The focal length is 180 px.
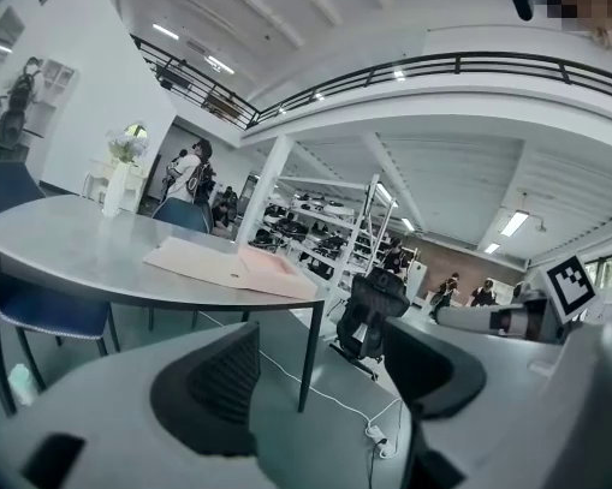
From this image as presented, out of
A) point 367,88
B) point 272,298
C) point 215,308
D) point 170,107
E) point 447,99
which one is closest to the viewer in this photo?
point 215,308

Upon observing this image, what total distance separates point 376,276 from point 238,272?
1.15 meters

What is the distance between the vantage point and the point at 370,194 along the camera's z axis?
64.94 inches

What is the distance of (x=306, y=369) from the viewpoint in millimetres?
790

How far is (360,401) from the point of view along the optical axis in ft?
3.24

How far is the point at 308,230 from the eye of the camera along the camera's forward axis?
2.54 m

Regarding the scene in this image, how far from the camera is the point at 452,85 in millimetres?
998

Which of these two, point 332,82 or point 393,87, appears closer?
point 393,87

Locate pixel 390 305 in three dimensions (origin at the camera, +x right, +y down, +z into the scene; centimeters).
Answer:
(67.7, 50.8, 135.7)

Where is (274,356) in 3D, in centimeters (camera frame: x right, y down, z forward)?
(-24.0, 83.1, 123.9)

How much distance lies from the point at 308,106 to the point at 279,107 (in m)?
2.11

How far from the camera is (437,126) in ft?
4.40

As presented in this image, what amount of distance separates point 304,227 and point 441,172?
239.3cm

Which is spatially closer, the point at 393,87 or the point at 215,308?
the point at 215,308

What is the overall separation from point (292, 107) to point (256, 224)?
2.97 metres

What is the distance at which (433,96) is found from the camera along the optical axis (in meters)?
1.20

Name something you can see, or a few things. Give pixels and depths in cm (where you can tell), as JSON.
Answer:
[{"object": "folder", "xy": [231, 267], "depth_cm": 63.5}, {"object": "table", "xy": [52, 249]}]

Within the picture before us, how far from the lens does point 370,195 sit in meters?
1.65
